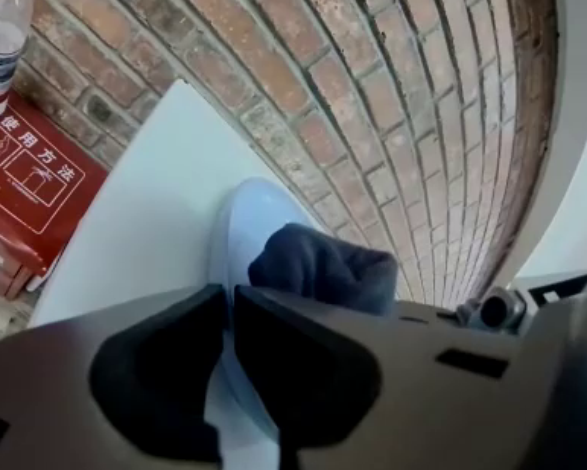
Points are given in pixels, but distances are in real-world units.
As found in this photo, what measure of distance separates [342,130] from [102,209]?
360 mm

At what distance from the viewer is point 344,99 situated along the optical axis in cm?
31.4

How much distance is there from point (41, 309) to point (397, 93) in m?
0.454

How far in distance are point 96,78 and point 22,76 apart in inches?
5.63

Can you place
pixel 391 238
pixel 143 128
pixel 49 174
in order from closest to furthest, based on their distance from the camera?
pixel 143 128
pixel 49 174
pixel 391 238

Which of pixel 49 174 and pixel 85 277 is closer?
pixel 85 277

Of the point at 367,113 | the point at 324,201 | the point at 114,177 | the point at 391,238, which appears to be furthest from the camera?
the point at 391,238

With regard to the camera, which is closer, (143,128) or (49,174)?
(143,128)

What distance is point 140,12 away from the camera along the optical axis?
146 mm

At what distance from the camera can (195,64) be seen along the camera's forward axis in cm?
22.0

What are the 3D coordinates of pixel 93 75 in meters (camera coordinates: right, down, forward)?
(-0.262, -0.209, 0.180)

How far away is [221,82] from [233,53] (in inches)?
1.69

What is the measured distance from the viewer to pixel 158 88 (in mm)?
229

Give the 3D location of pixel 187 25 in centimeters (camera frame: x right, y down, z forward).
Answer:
(-11.1, -24.7, 17.8)

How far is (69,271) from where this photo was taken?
70mm

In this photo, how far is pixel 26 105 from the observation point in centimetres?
15.3

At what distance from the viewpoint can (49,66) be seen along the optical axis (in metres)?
0.141

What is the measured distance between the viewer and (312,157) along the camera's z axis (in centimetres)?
38.8

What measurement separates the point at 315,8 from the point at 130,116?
301mm

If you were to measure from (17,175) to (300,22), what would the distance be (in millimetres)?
417

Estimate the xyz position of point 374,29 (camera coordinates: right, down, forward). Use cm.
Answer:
(13.0, -26.1, 23.8)

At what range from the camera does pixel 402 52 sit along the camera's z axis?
0.271 metres

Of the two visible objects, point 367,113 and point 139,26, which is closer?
point 139,26
